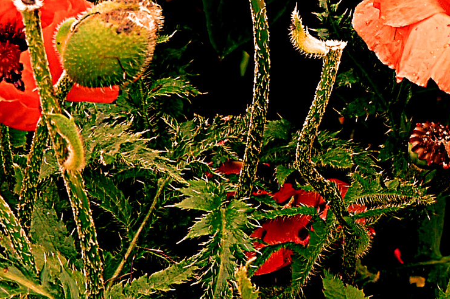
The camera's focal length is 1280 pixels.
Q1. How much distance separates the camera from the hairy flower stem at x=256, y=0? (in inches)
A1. 14.3 in

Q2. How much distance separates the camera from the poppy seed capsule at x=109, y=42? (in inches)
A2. 12.9 in

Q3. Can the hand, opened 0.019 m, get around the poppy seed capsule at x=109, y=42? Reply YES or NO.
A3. NO

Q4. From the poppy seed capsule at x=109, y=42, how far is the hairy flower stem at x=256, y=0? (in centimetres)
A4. 5.0 cm

